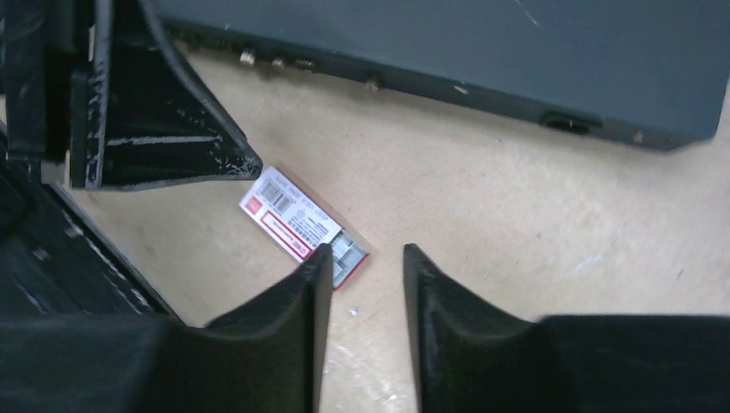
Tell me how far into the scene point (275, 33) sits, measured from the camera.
237mm.

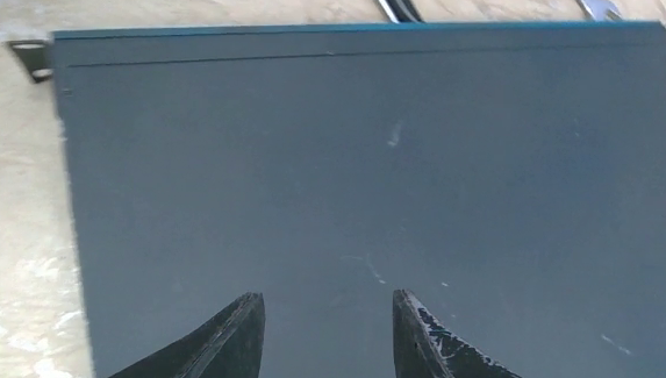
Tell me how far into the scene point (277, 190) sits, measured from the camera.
287mm.

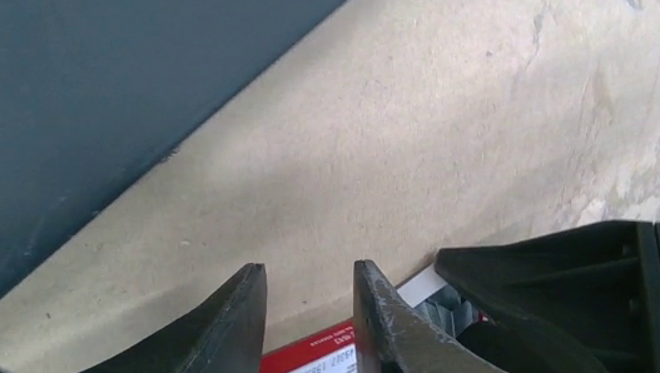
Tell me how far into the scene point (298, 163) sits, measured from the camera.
193mm.

